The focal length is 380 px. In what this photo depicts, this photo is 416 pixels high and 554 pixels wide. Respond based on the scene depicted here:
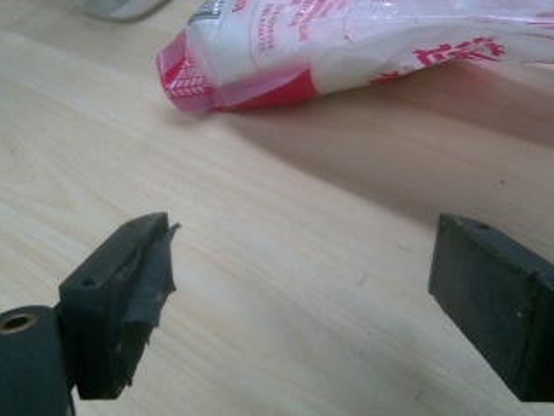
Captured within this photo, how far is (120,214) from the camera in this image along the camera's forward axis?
16.7 centimetres

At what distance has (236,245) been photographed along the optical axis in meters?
0.151

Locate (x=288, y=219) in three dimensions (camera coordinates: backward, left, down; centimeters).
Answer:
(-15.5, -0.5, 0.5)

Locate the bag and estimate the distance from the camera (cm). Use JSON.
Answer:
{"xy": [385, 35], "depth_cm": 13.3}

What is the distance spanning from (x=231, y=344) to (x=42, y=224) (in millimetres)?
108

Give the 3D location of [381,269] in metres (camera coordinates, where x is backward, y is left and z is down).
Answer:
(-0.139, -0.038, 0.022)

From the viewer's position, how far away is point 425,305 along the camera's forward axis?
0.426 ft

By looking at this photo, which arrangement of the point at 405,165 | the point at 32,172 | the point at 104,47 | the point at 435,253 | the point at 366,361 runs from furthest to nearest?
1. the point at 104,47
2. the point at 32,172
3. the point at 405,165
4. the point at 366,361
5. the point at 435,253

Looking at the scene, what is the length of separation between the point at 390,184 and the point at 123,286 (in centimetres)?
11.9

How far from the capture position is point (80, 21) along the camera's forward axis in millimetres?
268

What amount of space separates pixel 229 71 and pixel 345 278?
0.102 metres

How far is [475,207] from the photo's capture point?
148 millimetres

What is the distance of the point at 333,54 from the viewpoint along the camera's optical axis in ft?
0.465

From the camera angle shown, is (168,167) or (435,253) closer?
(435,253)

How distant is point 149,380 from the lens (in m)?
0.127

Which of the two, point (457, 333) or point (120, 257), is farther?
point (457, 333)

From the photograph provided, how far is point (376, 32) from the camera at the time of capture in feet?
0.436

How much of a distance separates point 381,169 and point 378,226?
0.028m
